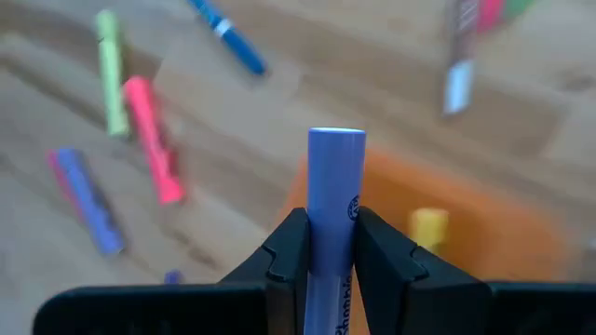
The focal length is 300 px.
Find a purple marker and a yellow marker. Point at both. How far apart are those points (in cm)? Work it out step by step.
Purple marker: pixel (336, 143), depth ≈ 8.5 cm
Yellow marker: pixel (429, 219), depth ≈ 18.7 cm
Gap across the image ≈ 7.9 cm
Depth gap = 18.7 − 8.5 = 10.2 cm
Distance = √(gap across the image² + depth gap²) = √(7.9² + 10.2²) = 12.9 cm
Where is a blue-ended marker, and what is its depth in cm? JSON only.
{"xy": [220, 23], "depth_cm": 24.7}
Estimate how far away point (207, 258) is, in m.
0.258
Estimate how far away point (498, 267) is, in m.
0.192
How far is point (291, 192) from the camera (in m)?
0.236
